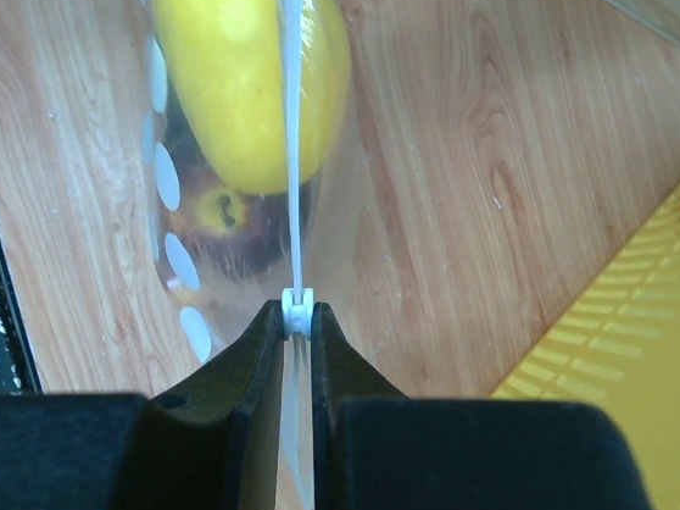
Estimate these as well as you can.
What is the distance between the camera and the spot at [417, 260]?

around 360 millimetres

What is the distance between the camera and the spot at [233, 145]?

around 163 millimetres

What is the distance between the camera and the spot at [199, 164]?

around 174 millimetres

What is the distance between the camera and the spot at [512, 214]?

around 375 millimetres

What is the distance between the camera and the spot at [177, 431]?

around 40 millimetres

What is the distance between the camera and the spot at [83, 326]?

around 313 millimetres

